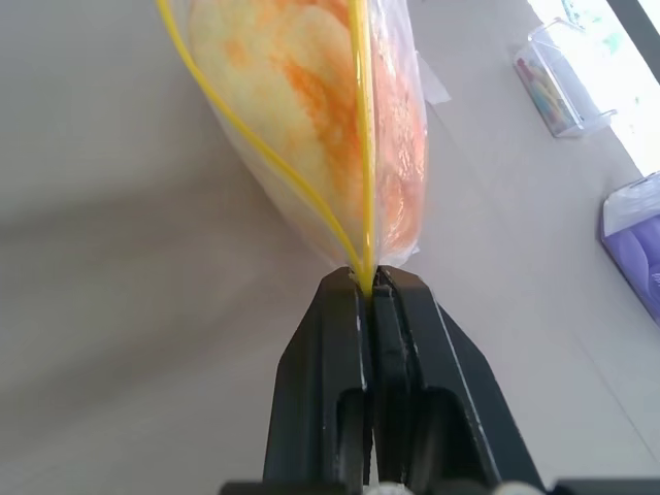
From where the picture was taken, the surface at (541, 39) is about 0.361 m away.
Comparing how far the surface at (189, 327) and the surface at (403, 290) are from the camera, the farther is the surface at (189, 327).
From the viewpoint of this photo, the surface at (533, 69) is 0.366 m away.
The distance from the surface at (533, 69) to the surface at (541, 39) is 0.026 m.
From the viewpoint, the surface at (156, 149) is farther than the surface at (283, 413) by approximately 0.063 m.
